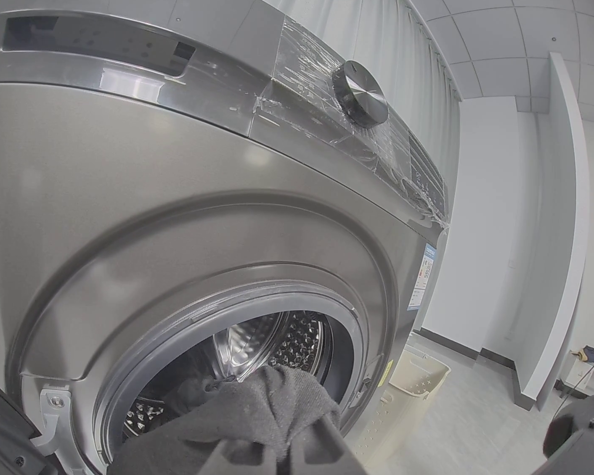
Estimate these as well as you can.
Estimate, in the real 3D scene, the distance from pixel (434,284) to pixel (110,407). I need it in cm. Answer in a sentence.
The actual distance between pixel (434,284) and pixel (110,407) is close to 254.0 cm.

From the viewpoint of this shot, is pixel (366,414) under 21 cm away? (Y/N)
N

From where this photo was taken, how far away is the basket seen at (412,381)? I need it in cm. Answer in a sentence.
Relative to the camera, the basket seen at (412,381) sits at a depth of 74.3 cm.

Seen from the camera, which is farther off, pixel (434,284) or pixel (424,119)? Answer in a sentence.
Checking pixel (434,284) against pixel (424,119), the farther from the camera turns out to be pixel (434,284).

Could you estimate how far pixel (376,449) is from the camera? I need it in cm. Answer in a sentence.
From the lens, pixel (376,449) is about 47.0 cm away.

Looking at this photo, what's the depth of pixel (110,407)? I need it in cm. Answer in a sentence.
Pixel (110,407) is at a depth of 8.9 cm.

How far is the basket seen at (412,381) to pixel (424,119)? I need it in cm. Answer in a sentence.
A straight line from the basket seen at (412,381) to pixel (424,119) would be 172.5 cm long.

